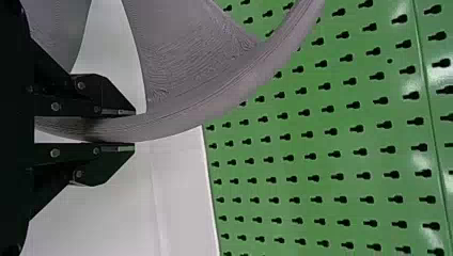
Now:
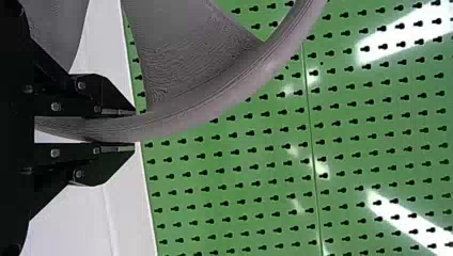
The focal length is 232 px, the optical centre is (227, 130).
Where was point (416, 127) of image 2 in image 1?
out of view
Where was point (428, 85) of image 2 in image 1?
out of view
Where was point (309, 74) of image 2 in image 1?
[432, 65]
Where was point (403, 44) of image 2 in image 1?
out of view
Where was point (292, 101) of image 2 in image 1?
[400, 109]
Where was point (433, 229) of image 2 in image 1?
out of view
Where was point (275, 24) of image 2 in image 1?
[368, 3]
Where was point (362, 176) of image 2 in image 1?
out of view
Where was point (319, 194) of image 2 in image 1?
out of view
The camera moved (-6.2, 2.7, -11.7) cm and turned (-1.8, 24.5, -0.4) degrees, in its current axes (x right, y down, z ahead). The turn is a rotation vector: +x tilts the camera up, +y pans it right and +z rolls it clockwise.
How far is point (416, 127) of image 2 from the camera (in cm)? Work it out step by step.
In image 1: out of view, so can't triangulate
Depth ≈ 65.6 cm
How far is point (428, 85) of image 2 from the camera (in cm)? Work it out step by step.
In image 1: out of view, so can't triangulate
Depth ≈ 64.8 cm
